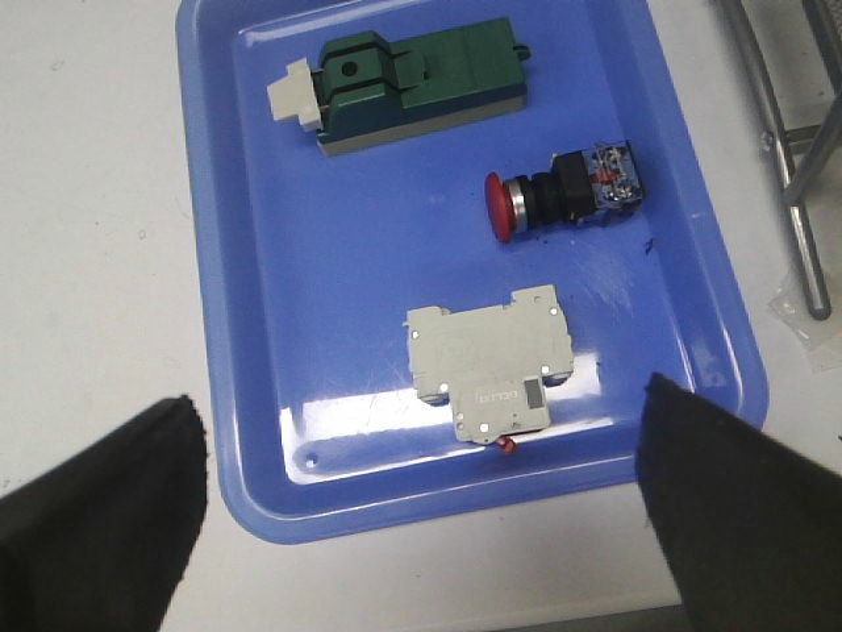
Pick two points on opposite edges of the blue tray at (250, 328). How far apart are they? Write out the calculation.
True size ≈ 26.4 cm
Opposite edges: (200, 275), (717, 226)
Size in the image = √((717 - 200)² + (275 - 226)²) = 519 px
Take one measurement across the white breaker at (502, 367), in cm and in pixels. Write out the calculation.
True size ≈ 7.6 cm
Opposite edges: (413, 384), (572, 354)
Size in the image = √((572 - 413)² + (384 - 354)²) = 162 px
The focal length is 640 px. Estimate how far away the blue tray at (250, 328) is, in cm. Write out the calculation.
Depth = focal length · true size / size in the image = 640 · 26.4 / 519 = 32.6 cm
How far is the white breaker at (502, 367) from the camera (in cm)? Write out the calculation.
Depth = focal length · true size / size in the image = 640 · 7.6 / 162 = 30.0 cm
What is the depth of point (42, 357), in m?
0.379
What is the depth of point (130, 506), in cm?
7.7
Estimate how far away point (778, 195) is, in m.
0.347
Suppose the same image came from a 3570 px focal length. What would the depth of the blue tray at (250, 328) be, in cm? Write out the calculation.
Depth = focal length · true size / size in the image = 3570 · 26.4 / 519 = 181.6 cm
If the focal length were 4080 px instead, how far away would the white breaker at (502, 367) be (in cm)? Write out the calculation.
Depth = focal length · true size / size in the image = 4080 · 7.6 / 162 = 191.4 cm
